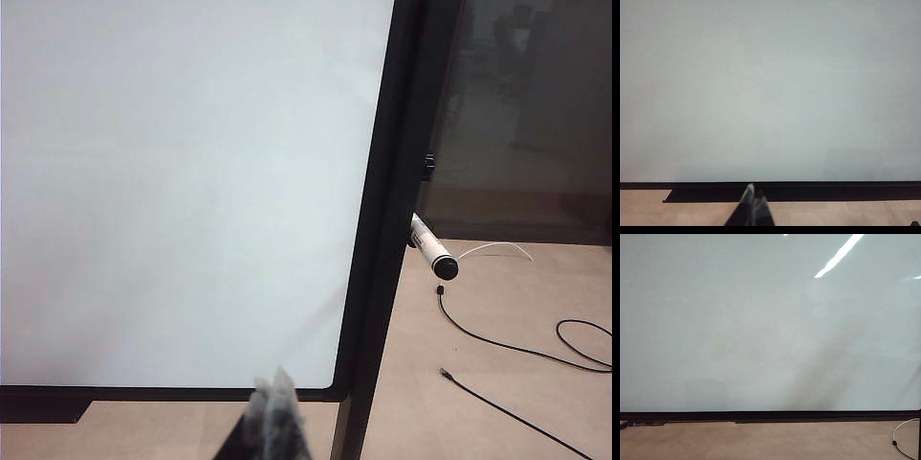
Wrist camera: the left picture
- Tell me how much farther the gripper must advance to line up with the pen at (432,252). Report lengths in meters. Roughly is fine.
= 0.17
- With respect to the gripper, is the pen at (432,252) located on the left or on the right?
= right
